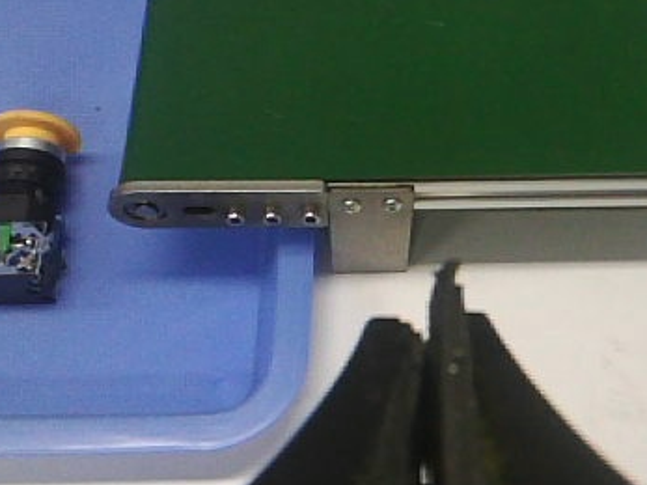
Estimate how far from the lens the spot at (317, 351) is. 39.0 centimeters
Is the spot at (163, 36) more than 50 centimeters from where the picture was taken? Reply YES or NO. NO
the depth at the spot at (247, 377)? 38.4 centimeters
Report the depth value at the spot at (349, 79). 37.1 centimeters
